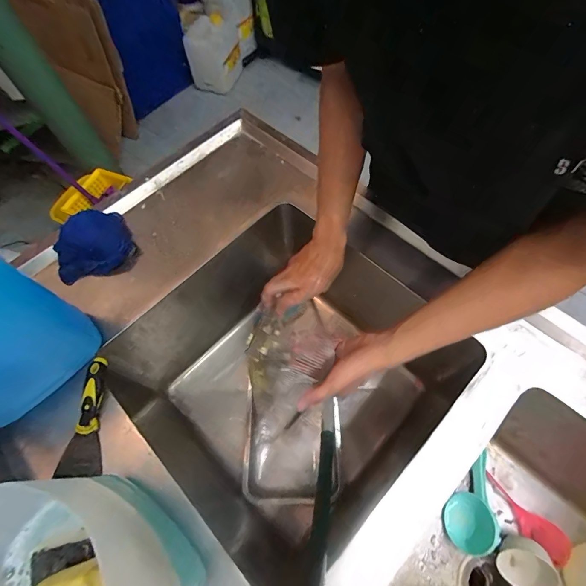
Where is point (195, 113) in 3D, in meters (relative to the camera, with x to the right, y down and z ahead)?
(-0.614, -1.135, 2.088)

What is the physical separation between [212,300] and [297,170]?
0.325 meters

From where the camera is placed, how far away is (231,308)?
0.793 meters

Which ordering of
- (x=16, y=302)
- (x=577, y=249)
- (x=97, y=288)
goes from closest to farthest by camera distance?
(x=577, y=249) → (x=16, y=302) → (x=97, y=288)

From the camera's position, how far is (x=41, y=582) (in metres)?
0.309

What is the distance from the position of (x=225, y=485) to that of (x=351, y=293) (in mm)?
512

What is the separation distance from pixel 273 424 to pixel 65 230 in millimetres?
571

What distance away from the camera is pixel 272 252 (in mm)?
751

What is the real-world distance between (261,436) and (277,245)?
428 millimetres

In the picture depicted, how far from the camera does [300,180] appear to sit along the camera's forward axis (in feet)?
2.166

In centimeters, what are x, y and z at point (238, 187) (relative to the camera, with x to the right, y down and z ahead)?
(-11.4, -22.0, 68.8)

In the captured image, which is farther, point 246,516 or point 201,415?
point 201,415

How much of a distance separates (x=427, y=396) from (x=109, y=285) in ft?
2.178

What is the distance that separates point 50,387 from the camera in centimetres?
48.3

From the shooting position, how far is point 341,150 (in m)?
0.478

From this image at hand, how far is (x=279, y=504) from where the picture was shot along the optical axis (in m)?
0.661

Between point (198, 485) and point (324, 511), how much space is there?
0.257 m

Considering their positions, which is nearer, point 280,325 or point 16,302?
point 16,302

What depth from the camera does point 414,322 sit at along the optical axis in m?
0.421

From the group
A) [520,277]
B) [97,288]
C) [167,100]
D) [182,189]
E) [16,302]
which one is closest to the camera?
[520,277]

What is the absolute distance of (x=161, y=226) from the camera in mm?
654

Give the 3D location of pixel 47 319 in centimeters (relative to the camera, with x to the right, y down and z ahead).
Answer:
(-34.5, 3.7, 46.5)

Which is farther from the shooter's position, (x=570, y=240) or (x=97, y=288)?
(x=97, y=288)
